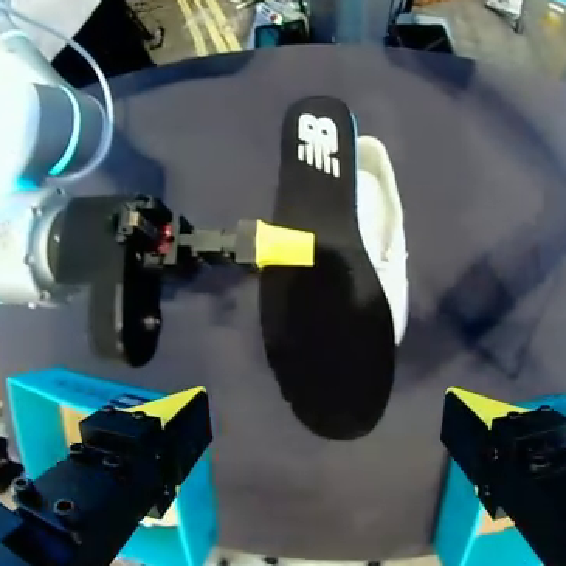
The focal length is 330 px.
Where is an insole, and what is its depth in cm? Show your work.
Position in the image: (329, 287)
Edges: (261, 281), (370, 261)
Apparent size = sqrt((370 - 261)**2 + (281 - 261)**2) = 111 px
Actual size ~ 7.3 cm
Depth = focal length * actual size / apparent size = 330 * 7.3 / 111 = 21.7 cm
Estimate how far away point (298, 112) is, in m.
0.24
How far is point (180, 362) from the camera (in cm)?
47.9
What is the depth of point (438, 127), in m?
0.50
